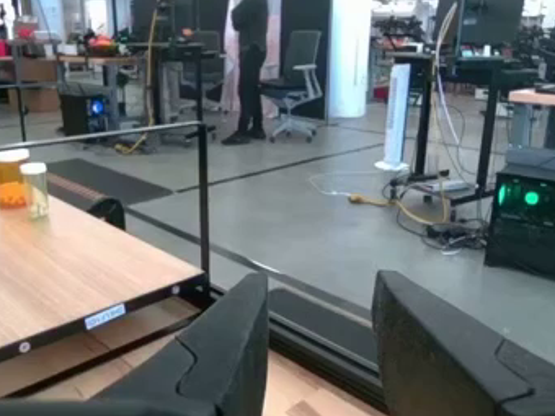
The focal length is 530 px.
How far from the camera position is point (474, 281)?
252.4cm

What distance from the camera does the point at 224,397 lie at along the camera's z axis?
6.1cm

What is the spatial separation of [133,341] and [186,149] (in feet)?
14.532

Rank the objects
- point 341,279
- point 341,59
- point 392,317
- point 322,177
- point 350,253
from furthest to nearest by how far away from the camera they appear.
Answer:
point 341,59, point 322,177, point 350,253, point 341,279, point 392,317

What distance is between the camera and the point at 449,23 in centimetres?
294.5

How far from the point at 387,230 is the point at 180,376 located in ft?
10.414

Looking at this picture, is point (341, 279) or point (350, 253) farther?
point (350, 253)

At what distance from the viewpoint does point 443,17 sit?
3000 millimetres

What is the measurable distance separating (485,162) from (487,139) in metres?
0.163

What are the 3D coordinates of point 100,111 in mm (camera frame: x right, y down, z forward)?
(-1412, -768, 4211)

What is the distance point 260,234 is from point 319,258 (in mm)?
454

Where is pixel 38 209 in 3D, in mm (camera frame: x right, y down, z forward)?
(-273, 2, 601)

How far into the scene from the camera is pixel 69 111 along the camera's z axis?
422.2cm

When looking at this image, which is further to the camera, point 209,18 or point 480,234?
point 209,18

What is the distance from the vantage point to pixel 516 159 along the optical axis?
2717mm

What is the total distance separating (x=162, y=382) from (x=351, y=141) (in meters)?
5.199

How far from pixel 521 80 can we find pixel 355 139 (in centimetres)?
245.2

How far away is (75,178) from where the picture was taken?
3.753 m

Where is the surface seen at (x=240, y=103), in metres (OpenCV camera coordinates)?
(-0.337, -0.958, 4.875)

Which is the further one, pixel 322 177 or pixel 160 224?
pixel 322 177

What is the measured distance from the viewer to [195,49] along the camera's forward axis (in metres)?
4.020

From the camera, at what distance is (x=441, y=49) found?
9.836 feet

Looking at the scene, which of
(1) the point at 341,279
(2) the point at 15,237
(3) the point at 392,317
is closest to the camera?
(3) the point at 392,317
